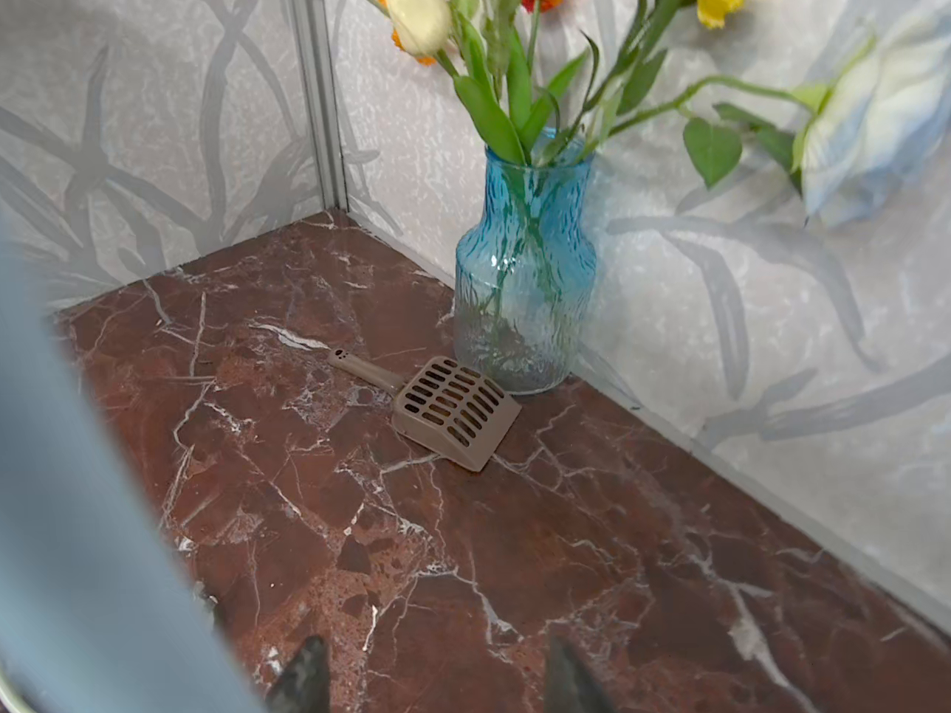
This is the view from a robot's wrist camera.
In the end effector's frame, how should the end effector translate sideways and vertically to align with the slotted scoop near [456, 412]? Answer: right: 0.017m / down: 0.132m
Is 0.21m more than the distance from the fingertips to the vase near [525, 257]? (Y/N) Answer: N
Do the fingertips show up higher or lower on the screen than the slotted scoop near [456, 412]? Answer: lower
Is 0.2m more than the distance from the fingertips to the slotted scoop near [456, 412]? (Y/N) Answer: N
